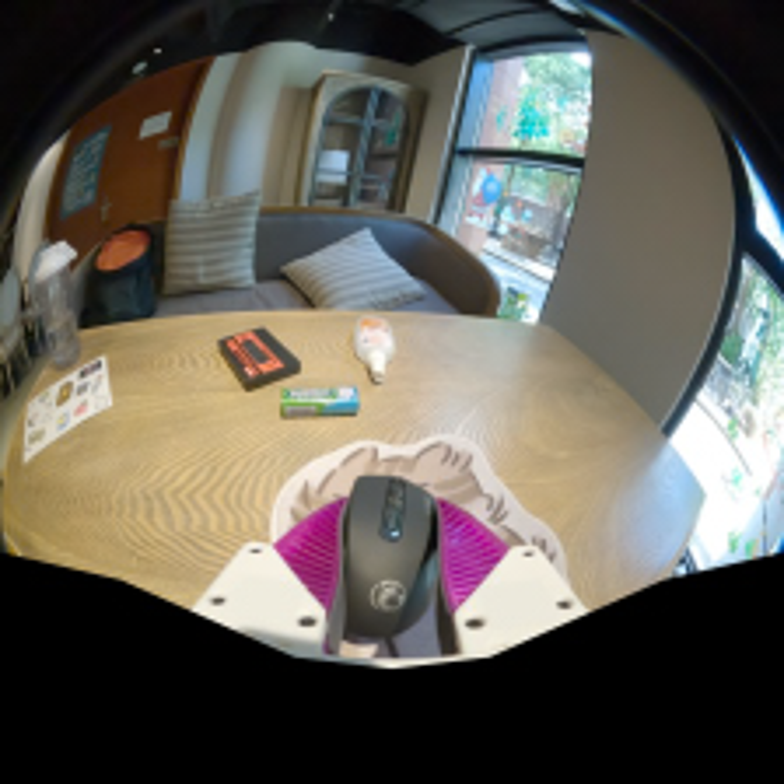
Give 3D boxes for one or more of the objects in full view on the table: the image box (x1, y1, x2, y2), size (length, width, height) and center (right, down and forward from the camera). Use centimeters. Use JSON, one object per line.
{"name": "green blue box", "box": [280, 385, 360, 416], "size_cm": [8.9, 2.5, 2.2], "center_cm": [-8.0, 1.3, 33.4]}

